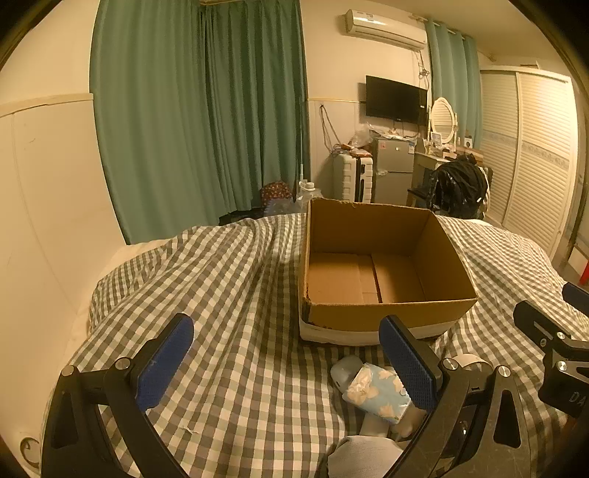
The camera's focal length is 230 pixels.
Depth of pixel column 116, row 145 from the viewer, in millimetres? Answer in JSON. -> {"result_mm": 614}
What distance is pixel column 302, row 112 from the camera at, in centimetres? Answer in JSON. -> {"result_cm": 182.6}
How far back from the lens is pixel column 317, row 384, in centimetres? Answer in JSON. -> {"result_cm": 22.4}
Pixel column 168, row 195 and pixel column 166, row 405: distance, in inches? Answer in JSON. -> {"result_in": 45.2}
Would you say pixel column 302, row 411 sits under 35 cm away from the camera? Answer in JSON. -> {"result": true}
